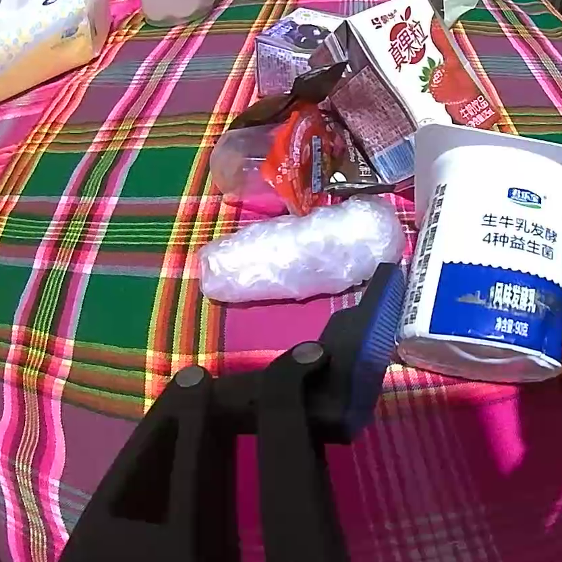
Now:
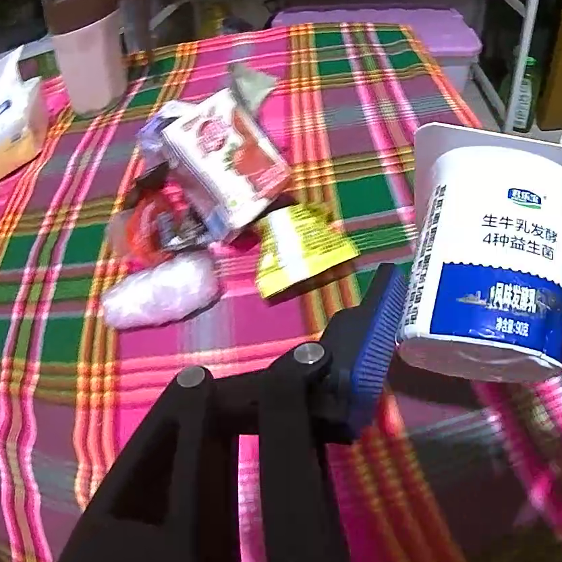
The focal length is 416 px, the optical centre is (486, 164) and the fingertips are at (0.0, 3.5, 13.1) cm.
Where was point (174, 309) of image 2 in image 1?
[339, 277]
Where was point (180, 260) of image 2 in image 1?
[353, 205]
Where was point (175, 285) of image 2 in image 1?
[344, 241]
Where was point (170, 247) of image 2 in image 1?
[333, 185]
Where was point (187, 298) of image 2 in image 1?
[364, 262]
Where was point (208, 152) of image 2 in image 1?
[402, 63]
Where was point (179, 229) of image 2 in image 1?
[339, 162]
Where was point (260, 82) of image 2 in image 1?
out of view
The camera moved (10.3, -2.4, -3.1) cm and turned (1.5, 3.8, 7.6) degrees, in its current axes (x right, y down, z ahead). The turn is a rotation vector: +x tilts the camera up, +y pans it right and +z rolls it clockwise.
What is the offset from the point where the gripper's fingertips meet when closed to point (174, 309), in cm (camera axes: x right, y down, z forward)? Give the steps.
Match in image 1: (339, 277)
Lens distortion: too large to triangulate
Depth by eye ~ 15.3 cm
Right of the camera ~ -15.4 cm
Down from the camera ~ 7.2 cm
Offset = (right, down, depth) - fingertips = (-15.4, 7.2, 15.3) - (0.0, 3.5, 13.1) = (-15.4, 3.7, 2.2) cm
Between the fingers? no
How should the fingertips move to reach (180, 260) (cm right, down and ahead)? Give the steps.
Match in image 1: (353, 205)
Lens distortion: too large to triangulate
Depth by eye ~ 16.4 cm
Right of the camera ~ -15.5 cm
Down from the camera ~ 4.8 cm
Offset = (right, down, depth) - fingertips = (-15.5, 4.8, 16.4) - (0.0, 3.5, 13.1) = (-15.5, 1.3, 3.3) cm
Between the fingers? no
